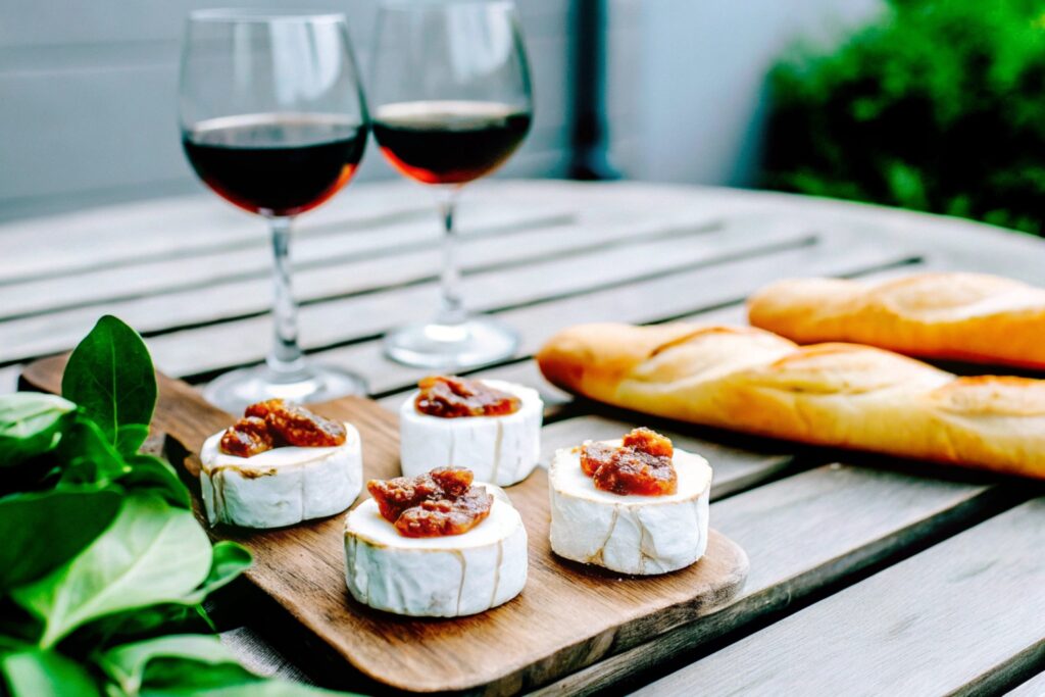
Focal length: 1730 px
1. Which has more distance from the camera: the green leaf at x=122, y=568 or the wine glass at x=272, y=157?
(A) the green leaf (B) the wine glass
(B)
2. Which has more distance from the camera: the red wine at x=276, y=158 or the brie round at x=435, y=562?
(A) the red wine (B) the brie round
(A)
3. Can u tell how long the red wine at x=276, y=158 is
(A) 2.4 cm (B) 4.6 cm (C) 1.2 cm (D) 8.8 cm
(D)
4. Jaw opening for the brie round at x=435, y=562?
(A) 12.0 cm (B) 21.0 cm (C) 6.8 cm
(C)
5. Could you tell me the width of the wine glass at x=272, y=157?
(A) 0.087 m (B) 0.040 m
(A)
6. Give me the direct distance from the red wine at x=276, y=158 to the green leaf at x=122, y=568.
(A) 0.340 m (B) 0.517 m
(A)
